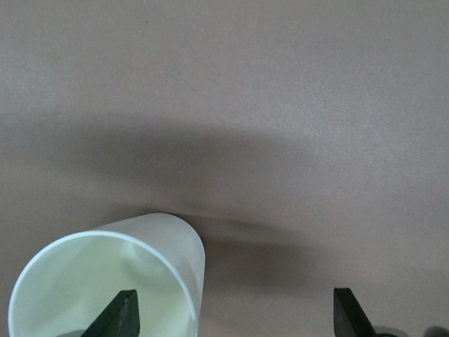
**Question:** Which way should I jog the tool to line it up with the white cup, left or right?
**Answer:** left

